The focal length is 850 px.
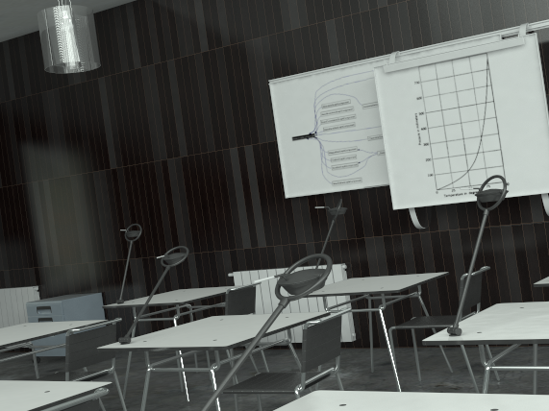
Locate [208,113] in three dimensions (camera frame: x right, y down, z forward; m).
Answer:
(-0.58, -0.81, 7.47)

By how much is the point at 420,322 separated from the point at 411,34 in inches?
95.3

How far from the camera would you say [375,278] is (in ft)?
18.4

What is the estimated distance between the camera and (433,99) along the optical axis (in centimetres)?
619

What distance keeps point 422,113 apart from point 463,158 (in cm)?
45

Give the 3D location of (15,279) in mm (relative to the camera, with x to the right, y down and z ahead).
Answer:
(-2719, 783, 8856)

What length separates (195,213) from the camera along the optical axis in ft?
24.9

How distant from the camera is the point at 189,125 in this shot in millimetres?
7581

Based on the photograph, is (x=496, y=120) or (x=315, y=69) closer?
(x=496, y=120)

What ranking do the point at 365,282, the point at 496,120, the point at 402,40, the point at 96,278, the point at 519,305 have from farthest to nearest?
the point at 96,278 > the point at 402,40 > the point at 496,120 > the point at 365,282 > the point at 519,305

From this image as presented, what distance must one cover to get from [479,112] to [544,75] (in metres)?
0.51

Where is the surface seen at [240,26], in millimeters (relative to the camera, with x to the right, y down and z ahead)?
(-288, -1528, 7274)

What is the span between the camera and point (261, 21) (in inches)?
282

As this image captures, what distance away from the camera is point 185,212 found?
766cm

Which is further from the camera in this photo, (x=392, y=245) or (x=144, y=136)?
(x=144, y=136)

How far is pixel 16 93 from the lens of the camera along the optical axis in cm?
869

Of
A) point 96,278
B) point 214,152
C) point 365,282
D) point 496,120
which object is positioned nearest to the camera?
point 365,282

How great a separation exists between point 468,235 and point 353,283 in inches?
52.0

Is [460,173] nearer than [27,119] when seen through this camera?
Yes

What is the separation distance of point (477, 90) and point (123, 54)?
11.4 ft

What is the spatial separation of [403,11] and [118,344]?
3862mm

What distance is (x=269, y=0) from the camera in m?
7.12

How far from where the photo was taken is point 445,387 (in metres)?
5.15
